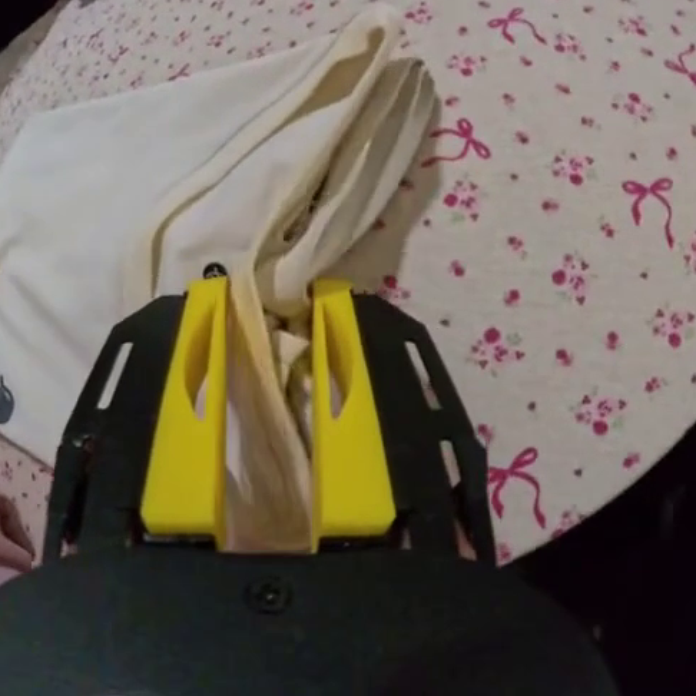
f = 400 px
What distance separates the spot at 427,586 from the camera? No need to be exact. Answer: 5 cm.
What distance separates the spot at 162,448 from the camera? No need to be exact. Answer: 7 cm.
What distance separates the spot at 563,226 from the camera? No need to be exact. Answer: 18 cm.
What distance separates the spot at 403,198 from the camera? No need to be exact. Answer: 21 cm.
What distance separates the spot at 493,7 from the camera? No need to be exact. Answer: 20 cm.
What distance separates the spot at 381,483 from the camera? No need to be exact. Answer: 7 cm.
